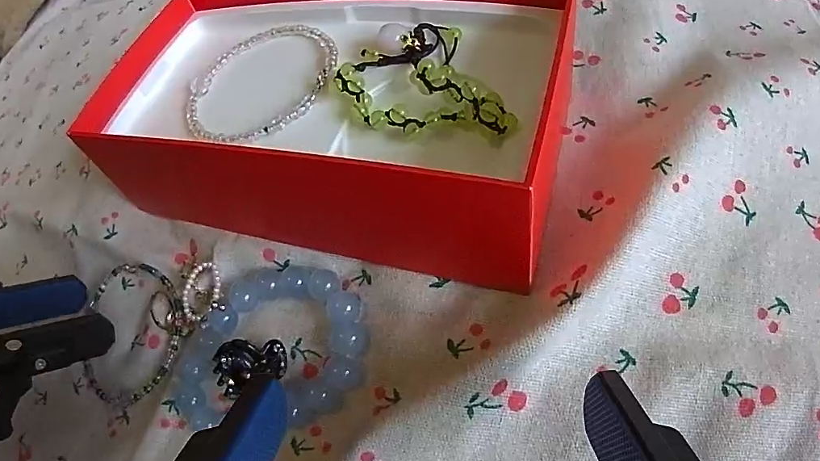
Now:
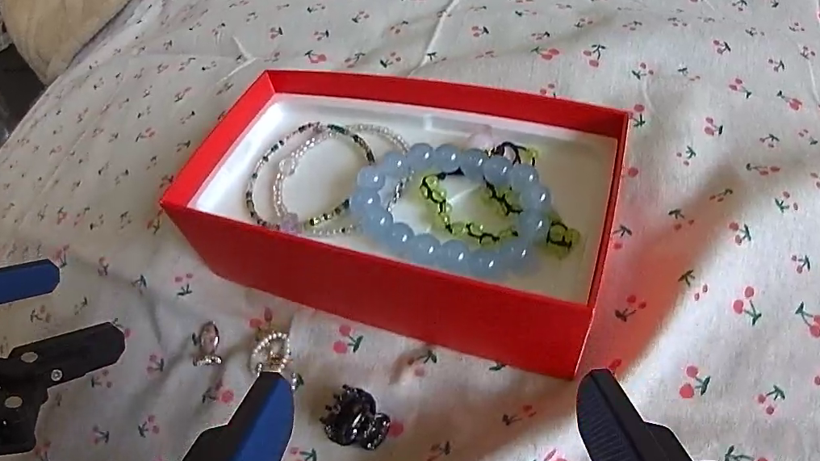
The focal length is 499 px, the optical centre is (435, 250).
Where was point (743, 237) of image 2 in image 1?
[728, 122]
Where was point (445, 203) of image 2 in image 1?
[364, 94]
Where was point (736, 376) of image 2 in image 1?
[730, 286]
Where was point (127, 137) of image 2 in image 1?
[65, 87]
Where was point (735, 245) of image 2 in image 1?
[719, 130]
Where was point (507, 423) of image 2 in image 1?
[454, 352]
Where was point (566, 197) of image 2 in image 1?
[507, 77]
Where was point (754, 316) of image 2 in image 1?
[747, 215]
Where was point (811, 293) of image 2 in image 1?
[812, 190]
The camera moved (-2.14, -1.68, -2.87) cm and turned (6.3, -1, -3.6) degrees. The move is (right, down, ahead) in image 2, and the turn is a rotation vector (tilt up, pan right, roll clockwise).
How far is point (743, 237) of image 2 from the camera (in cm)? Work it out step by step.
In image 1: (728, 122)
Lens distortion: too large to triangulate
Depth by eye ~ 18.4 cm
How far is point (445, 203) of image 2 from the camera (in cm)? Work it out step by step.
In image 1: (364, 94)
Lens distortion: small
With the camera's turn undone = (364, 94) rotated by (-6.3, 1, 3.6) degrees = (383, 149)
Disparity in x = 383 - 445 = -62 px
Pixels from centre = 383 - 435 = -52 px
Depth = (focal length * move right - pixels from centre * move ahead) / disparity = (499 * (-2.14) - (-52) * (-2.87)) / (-62) = (-1067.86 - 149.24) / (-62) = -1217.1 / (-62) = 19.6 cm
